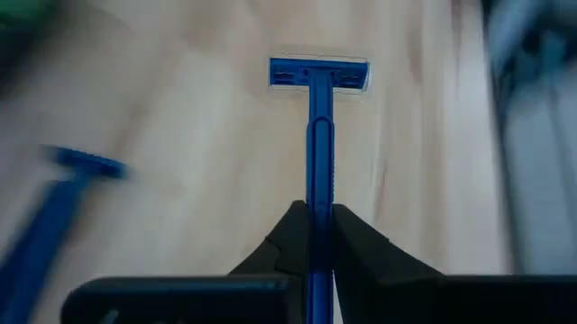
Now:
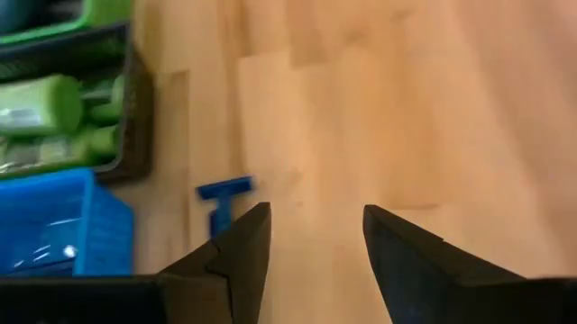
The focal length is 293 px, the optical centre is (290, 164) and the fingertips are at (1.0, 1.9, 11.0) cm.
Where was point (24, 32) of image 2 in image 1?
out of view
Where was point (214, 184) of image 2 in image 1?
[79, 153]
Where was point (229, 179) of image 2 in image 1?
[100, 156]
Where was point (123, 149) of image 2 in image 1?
out of view
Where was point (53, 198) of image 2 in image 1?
out of view
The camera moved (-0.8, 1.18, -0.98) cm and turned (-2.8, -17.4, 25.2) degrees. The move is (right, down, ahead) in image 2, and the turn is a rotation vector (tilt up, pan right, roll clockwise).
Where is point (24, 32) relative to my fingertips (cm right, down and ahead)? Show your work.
In image 1: out of view, so can't triangulate
Depth ≈ 20.8 cm
Right of the camera ≈ -19.1 cm
Down from the camera ≈ -9.5 cm
Offset = (right, down, depth) - fingertips = (-19.1, -9.5, 20.8) - (1.0, 1.9, 11.0) = (-20.1, -11.4, 9.8) cm
Is that point where the fingertips would close? no
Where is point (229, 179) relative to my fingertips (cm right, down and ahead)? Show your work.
In image 1: (100, 156)
Lens distortion: small
Corrected for the turn = (100, 156) rotated by (2.8, 17.4, -25.2) degrees = (216, 197)
Disparity in y = 197 - 179 = 18 px
Pixels from centre = 197 - 164 = 33 px
Depth = (focal length · move down - pixels from centre · move ahead) / disparity = (293 · 1.18 - 33 · (-0.98)) / 18 = (345.74 - (-32.34)) / 18 = 378.08 / 18 = 21.0 cm
Right of the camera = (x - centre x) · depth / focal length = (229 - 290) · 21.0 / 293 = -4.4 cm
Down from the camera = (y - centre y) · depth / focal length = (179 - 164) · 21.0 / 293 = 1.1 cm
Offset = (right, down, depth) - fingertips = (-4.4, 1.1, 21.0) - (1.0, 1.9, 11.0) = (-5.4, -0.8, 10.0) cm
Is that point where the fingertips would close? no
